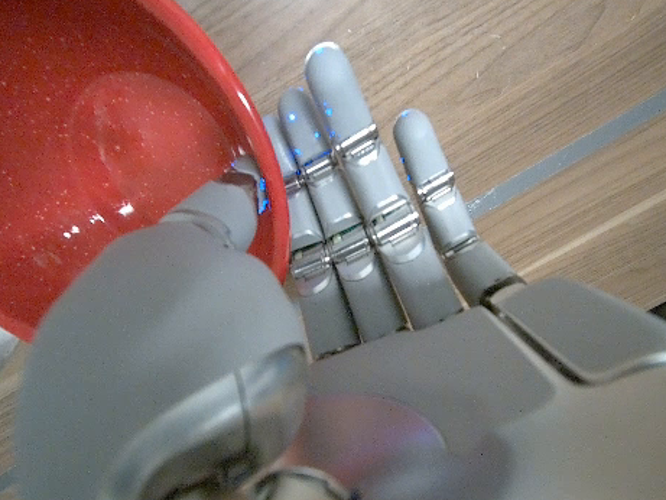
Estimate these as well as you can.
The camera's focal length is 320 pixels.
In this image, the depth of the table near (x=581, y=77) is roughly 9.9 inches.
The bowl near (x=77, y=135) appears at a camera distance of 6.4 inches.
Taking depth into account, the table near (x=581, y=77) and the bowl near (x=77, y=135) are 13.4 inches apart.
Point (x=353, y=211) has a depth from the camera of 4.5 inches.
When point (x=434, y=285) and point (x=652, y=94) are compared by camera distance, the farther is point (x=652, y=94).
From where the picture was taken, point (x=554, y=64) is about 9.5 inches away.
Between point (x=10, y=318) and point (x=127, y=168), the more distant from the lens is point (x=127, y=168).
